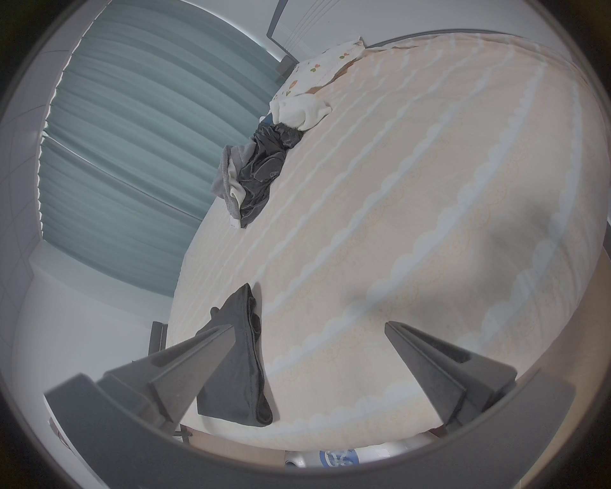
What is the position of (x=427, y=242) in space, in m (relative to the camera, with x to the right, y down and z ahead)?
(0.100, -0.002, 0.116)

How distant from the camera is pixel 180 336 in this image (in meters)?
0.580

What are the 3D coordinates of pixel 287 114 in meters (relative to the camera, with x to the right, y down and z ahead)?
(-0.047, -0.339, 0.359)

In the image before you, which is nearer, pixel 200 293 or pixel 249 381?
pixel 249 381

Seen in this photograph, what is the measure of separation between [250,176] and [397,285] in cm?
41.2

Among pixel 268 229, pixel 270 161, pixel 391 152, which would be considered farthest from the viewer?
pixel 270 161

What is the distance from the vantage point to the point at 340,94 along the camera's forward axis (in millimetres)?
360

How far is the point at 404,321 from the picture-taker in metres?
0.108

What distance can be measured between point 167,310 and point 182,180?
80.39 inches

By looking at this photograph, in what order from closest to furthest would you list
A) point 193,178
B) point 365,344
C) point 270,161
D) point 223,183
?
1. point 365,344
2. point 270,161
3. point 223,183
4. point 193,178

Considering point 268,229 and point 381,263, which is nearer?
point 381,263

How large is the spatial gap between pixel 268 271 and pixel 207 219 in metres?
1.072

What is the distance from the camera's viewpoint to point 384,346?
0.360 ft

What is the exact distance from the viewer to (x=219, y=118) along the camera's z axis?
1.113 meters

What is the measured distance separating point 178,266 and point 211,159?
150.4 centimetres

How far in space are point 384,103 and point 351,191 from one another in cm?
19.8

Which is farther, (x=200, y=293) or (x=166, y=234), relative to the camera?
(x=166, y=234)

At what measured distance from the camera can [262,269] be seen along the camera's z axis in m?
0.280

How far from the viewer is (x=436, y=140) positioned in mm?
132

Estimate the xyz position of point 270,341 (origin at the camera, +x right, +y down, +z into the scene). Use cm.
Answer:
(-4.7, 12.8, 19.9)

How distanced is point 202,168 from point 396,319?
70.61 inches

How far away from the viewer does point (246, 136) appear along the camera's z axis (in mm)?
1292

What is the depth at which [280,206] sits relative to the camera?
32.3cm
